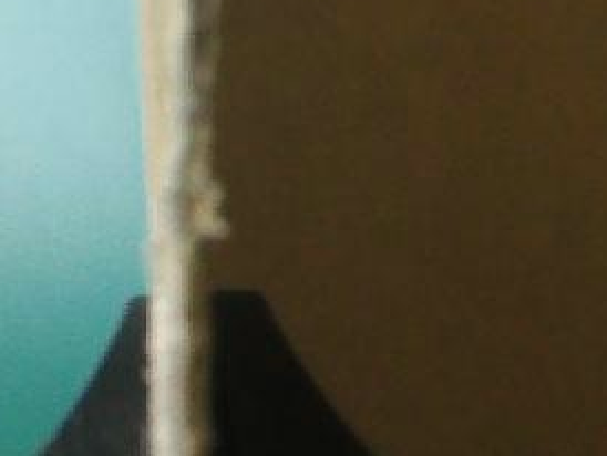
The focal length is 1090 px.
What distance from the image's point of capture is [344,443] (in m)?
0.089

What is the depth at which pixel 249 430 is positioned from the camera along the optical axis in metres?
0.090

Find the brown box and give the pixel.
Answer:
(461,54)

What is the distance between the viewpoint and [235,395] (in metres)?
0.096

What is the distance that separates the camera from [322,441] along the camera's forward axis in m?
0.089

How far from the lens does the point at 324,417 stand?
0.093m
